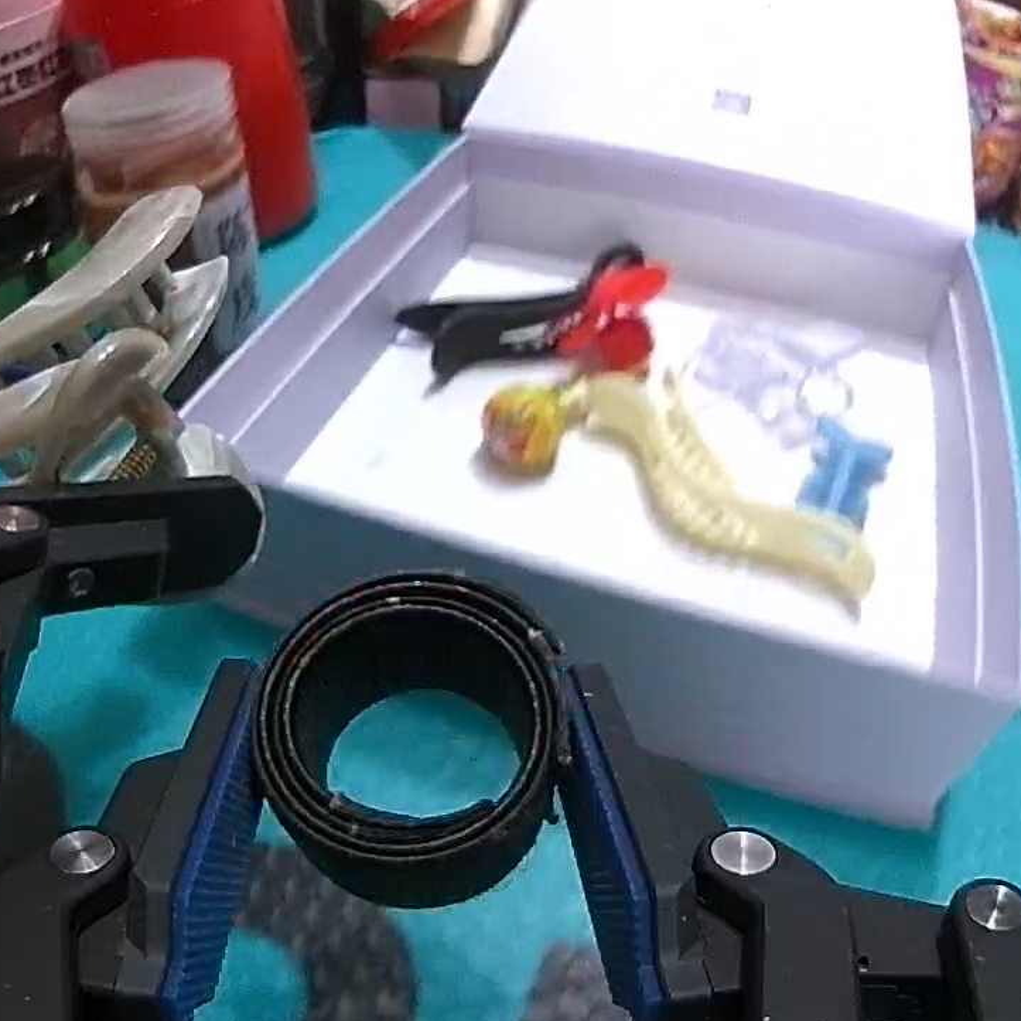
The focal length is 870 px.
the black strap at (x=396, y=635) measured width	38 millimetres
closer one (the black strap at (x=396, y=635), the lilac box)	The black strap
